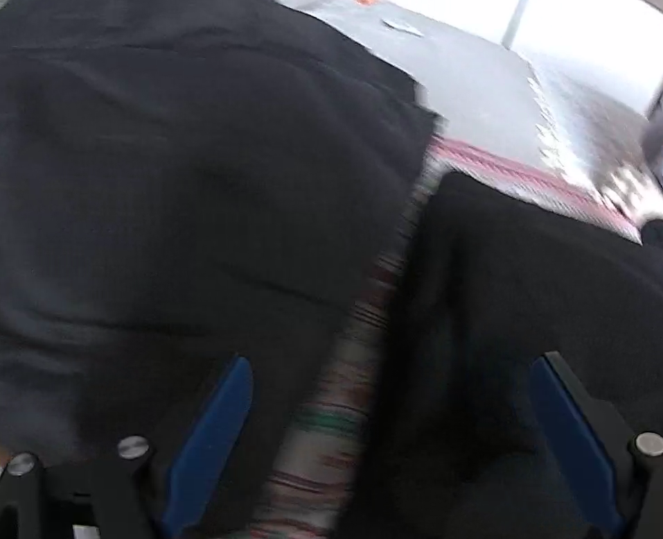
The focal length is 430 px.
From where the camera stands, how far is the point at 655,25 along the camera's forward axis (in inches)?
54.42

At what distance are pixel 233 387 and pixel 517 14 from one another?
7.061ft

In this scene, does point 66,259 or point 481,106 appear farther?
point 481,106

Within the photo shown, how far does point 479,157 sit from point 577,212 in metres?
0.170

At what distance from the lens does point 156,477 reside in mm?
67

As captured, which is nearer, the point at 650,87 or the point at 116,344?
the point at 116,344

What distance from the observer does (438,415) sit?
20.5 cm

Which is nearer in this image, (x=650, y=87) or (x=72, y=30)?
(x=72, y=30)

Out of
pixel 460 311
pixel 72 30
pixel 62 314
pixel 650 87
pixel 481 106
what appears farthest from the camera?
pixel 650 87

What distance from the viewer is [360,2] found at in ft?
3.726

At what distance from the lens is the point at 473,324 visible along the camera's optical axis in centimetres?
23.8

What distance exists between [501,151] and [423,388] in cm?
54.3

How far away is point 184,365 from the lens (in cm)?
15.3

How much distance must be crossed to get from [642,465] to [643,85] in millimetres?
2387

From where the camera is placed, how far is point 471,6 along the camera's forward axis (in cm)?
166.6

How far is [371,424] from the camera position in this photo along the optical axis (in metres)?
0.251

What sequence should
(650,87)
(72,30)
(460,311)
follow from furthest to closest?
1. (650,87)
2. (460,311)
3. (72,30)

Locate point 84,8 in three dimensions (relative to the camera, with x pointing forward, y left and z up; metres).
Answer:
(0.183, 0.151, 0.146)

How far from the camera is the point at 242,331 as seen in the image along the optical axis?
0.170m

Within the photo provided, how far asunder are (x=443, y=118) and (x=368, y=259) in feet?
1.774

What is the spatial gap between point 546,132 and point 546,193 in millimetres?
273

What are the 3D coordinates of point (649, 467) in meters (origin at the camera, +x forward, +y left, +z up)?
(0.055, -0.056, -0.038)

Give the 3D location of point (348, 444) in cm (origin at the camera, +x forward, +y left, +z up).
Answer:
(24.8, -0.8, -10.8)
